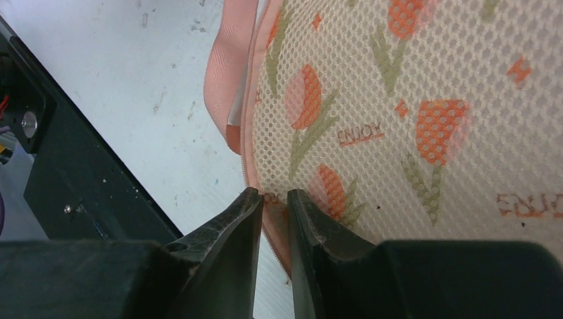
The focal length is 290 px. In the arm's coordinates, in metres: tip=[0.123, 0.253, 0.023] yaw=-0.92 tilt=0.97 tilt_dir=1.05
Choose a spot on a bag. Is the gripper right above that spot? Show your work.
Bag: pixel (390, 99)
Where the gripper would land: (273, 194)
Offset right in the picture ≈ 0.059 m
Offset up in the picture ≈ 0.042 m
Picture right, in the arm's axes = (cos(yaw), sin(yaw)) = (cos(-0.92), sin(-0.92)) = (0.606, -0.796)
Picture up, in the arm's axes = (-sin(yaw), cos(yaw)) = (0.796, 0.606)
Move = offset right * picture right + offset up * picture up = 0.059 * (0.606, -0.796) + 0.042 * (0.796, 0.606) = (0.069, -0.022) m
Target = tip + move = (0.123, 0.253) + (0.069, -0.022) = (0.192, 0.231) m
Distance to move = sqrt(0.069^2 + (-0.022)^2) = 0.072 m
Lined up (within 0.02 m)? 0.072 >= 0.02, so no
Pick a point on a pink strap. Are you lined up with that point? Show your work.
Pink strap: pixel (228, 62)
Where the gripper would land: (273, 194)
Offset right in the picture ≈ -0.034 m
Offset up in the picture ≈ 0.075 m
Picture right, in the arm's axes = (cos(yaw), sin(yaw)) = (cos(-0.92), sin(-0.92)) = (0.606, -0.796)
Picture up, in the arm's axes = (-sin(yaw), cos(yaw)) = (0.796, 0.606)
Move = offset right * picture right + offset up * picture up = -0.034 * (0.606, -0.796) + 0.075 * (0.796, 0.606) = (0.039, 0.073) m
Target = tip + move = (0.123, 0.253) + (0.039, 0.073) = (0.162, 0.326) m
Distance to move = sqrt(0.039^2 + 0.073^2) = 0.083 m
Lined up (within 0.02 m)? 0.083 >= 0.02, so no
